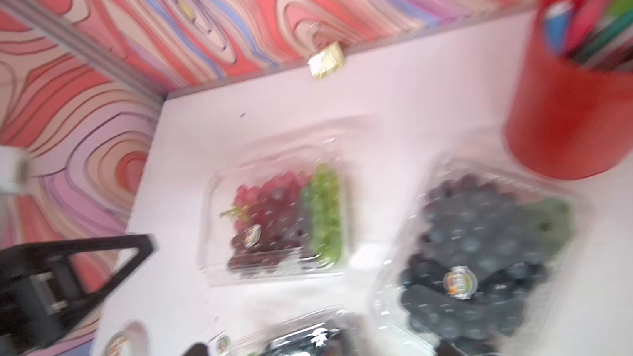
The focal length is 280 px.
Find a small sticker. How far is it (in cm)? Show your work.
Pixel: (459, 280)
Opposite edges: (448, 294), (472, 272)
Apparent span = √((472 − 448)² + (294 − 272)²) = 33 px
Actual span ≈ 2.7 cm
Distance = focal length × actual span / apparent span = 280 × 2.7 / 33 = 22.9 cm
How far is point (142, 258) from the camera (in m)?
0.237
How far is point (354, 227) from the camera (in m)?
0.373
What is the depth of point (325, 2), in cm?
43.0
